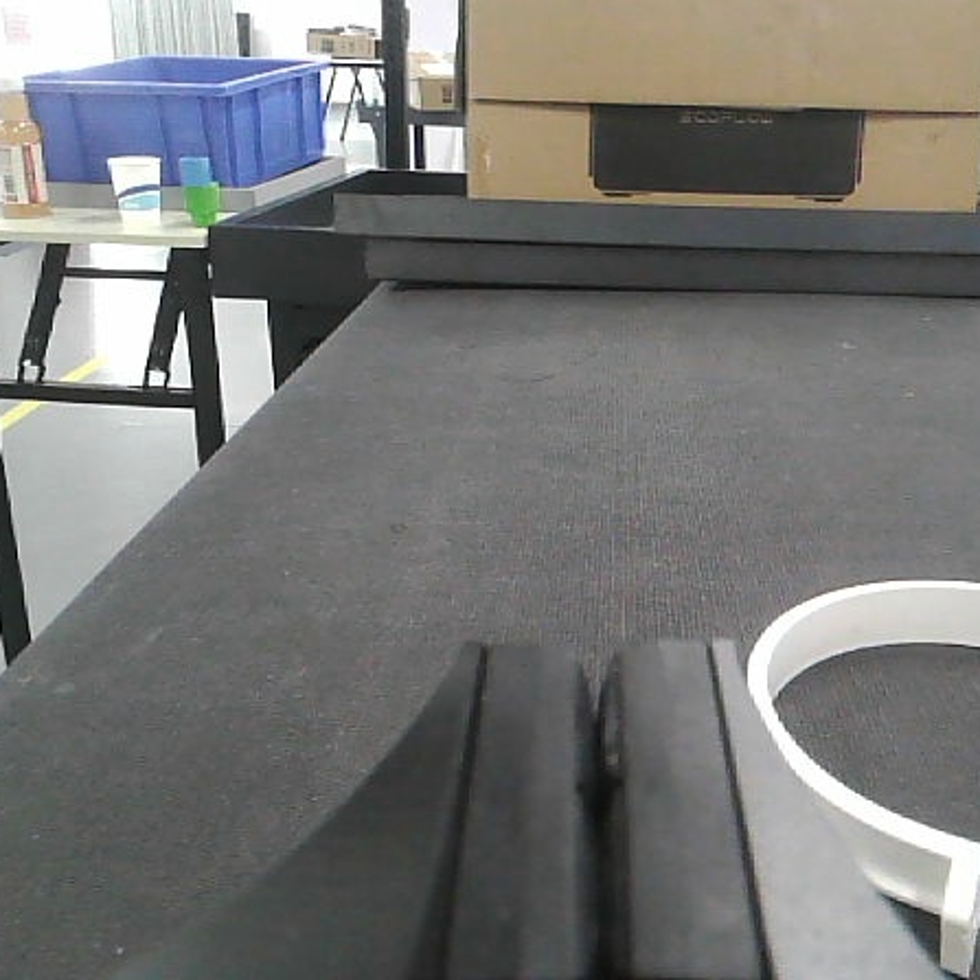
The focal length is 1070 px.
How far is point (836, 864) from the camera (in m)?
0.074
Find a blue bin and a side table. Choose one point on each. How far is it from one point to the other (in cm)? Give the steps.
Blue bin: at (172, 117), depth: about 147.5 cm
Side table: at (53, 229), depth: about 140.3 cm
Gap across the image: about 20.7 cm
Depth gap = 147.5 - 140.3 = 7.2 cm
Total distance = sqrt(gap across the image^2 + depth gap^2) = sqrt(20.7^2 + 7.2^2) = 21.9 cm
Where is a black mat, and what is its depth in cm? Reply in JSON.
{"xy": [555, 432], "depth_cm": 64.0}
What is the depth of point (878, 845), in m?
0.301
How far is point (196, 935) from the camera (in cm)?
6.5
